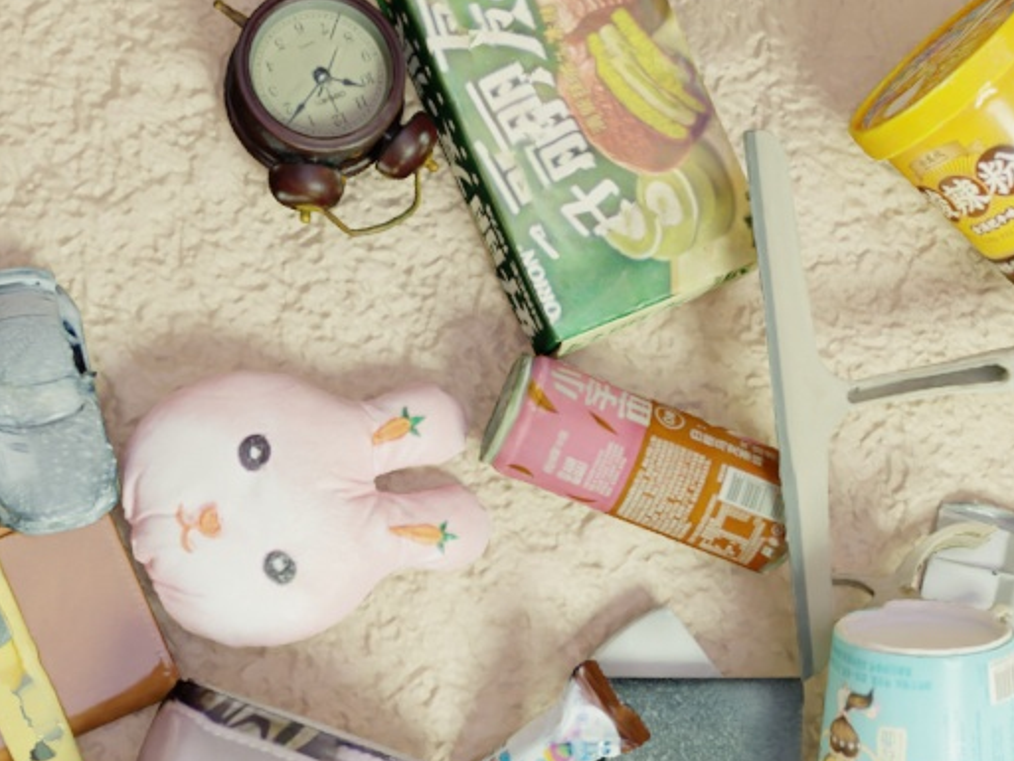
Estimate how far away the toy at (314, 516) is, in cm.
80.0
